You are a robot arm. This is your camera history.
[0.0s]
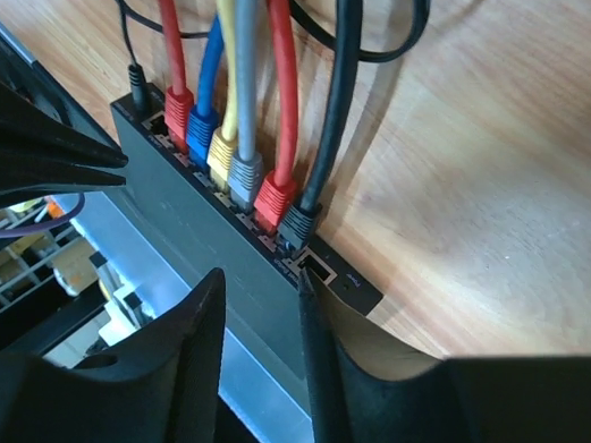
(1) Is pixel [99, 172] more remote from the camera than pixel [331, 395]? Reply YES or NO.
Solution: YES.
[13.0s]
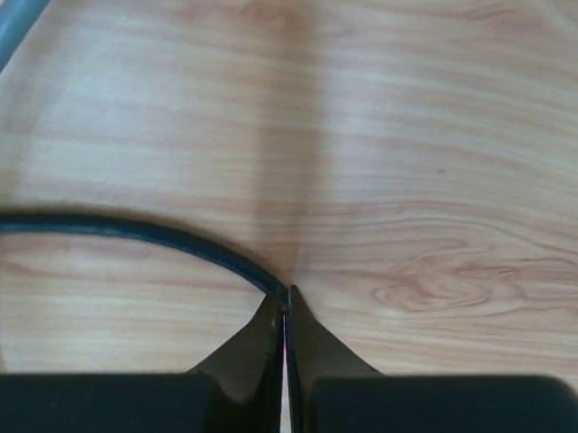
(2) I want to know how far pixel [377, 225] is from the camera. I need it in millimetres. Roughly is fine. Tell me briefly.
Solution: Close to 145 mm.
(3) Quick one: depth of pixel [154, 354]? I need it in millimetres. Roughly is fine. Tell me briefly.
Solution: Close to 167 mm.
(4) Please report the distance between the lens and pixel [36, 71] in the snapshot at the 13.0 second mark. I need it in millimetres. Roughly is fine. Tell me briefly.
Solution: Depth: 114 mm.
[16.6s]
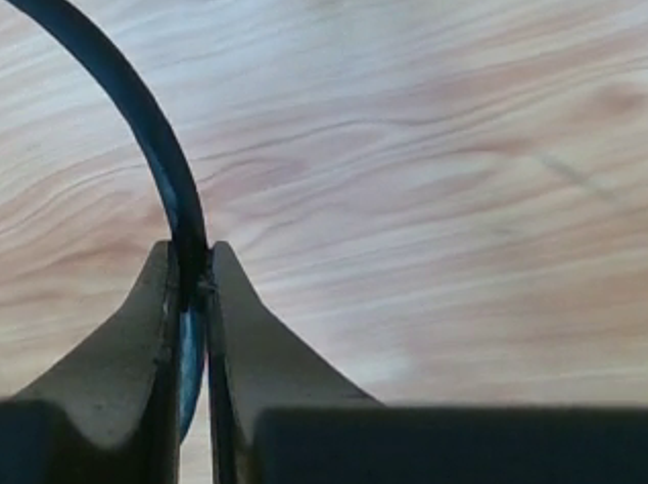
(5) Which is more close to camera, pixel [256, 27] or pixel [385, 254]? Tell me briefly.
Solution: Pixel [256, 27].
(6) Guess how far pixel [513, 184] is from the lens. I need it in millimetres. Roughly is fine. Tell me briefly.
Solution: Depth: 211 mm.
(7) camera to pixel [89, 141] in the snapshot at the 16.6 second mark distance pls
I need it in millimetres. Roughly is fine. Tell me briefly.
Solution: Roughly 220 mm.
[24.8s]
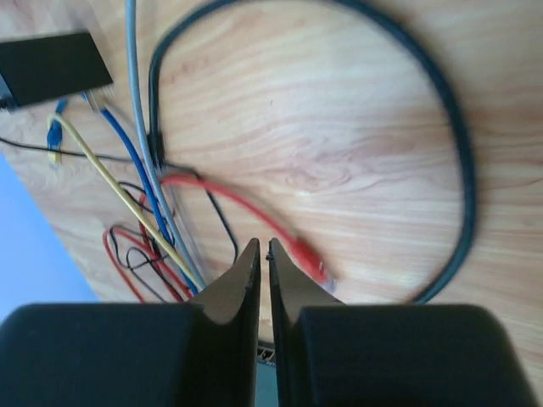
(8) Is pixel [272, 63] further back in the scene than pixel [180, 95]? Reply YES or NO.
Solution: NO.
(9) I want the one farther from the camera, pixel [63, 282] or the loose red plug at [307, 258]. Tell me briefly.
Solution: Pixel [63, 282] is deeper.
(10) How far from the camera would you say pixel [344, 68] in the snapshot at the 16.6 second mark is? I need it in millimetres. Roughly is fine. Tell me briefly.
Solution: Estimated at 194 mm.
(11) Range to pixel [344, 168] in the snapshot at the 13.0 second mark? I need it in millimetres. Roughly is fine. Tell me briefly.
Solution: About 134 mm.
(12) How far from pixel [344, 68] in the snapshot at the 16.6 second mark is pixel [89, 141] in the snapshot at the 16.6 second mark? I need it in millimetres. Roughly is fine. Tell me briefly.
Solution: The distance is about 78 mm.
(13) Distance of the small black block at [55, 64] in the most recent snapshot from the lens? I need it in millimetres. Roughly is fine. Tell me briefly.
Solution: I'd estimate 240 mm.
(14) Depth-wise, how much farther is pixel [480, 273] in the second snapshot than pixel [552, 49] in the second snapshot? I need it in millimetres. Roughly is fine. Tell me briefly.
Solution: 38 mm more distance.
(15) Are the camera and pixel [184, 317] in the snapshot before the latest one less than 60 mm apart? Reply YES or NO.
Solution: NO.
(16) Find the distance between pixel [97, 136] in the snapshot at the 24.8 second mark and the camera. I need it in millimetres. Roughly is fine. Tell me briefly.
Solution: I'd say 344 mm.
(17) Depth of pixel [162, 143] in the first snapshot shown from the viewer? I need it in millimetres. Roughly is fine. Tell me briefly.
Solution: Approximately 208 mm.
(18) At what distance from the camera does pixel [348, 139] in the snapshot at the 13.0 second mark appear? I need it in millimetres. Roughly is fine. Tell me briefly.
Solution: Maybe 129 mm.
